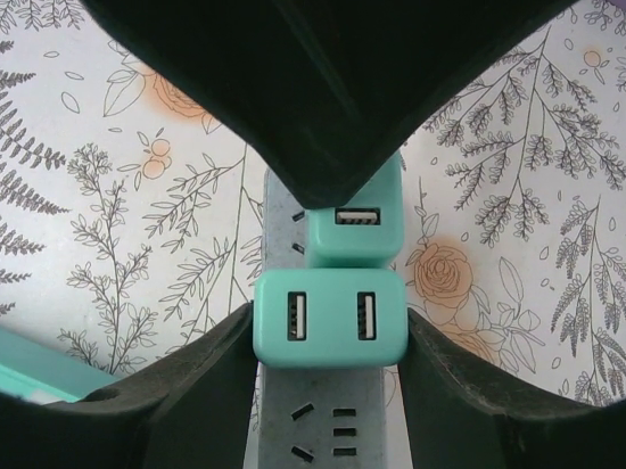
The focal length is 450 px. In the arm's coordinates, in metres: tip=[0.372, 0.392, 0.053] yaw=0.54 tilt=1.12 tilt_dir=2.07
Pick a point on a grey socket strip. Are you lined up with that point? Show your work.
Grey socket strip: pixel (330, 443)
Going straight down, the gripper lands at: (327, 316)
Error right in the picture ≈ 0.003 m
Error up in the picture ≈ -0.042 m
Picture right, in the arm's axes = (cos(yaw), sin(yaw)) = (cos(0.54), sin(0.54)) = (0.858, 0.514)
Picture up, in the arm's axes = (-sin(yaw), cos(yaw)) = (-0.514, 0.858)
Move = error right * picture right + error up * picture up = 0.003 * (0.858, 0.514) + (-0.042) * (-0.514, 0.858) = (0.024, -0.034) m
Target = tip + move = (0.372, 0.392) + (0.024, -0.034) = (0.396, 0.358) m
Length of the move = sqrt(0.024^2 + (-0.034)^2) = 0.042 m
Lined up (within 0.02 m)? 0.042 >= 0.02, so no
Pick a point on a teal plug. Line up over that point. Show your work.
Teal plug: pixel (330, 315)
Going straight down, the gripper lands at: (327, 316)
Error right in the picture ≈ -0.001 m
Error up in the picture ≈ -0.004 m
Picture right, in the arm's axes = (cos(yaw), sin(yaw)) = (cos(0.54), sin(0.54)) = (0.858, 0.514)
Picture up, in the arm's axes = (-sin(yaw), cos(yaw)) = (-0.514, 0.858)
Move = error right * picture right + error up * picture up = -0.001 * (0.858, 0.514) + (-0.004) * (-0.514, 0.858) = (0.001, -0.004) m
Target = tip + move = (0.372, 0.392) + (0.001, -0.004) = (0.373, 0.388) m
Length of the move = sqrt(0.001^2 + (-0.004)^2) = 0.004 m
Already lined up (within 0.02 m)? 0.004 < 0.02, so yes
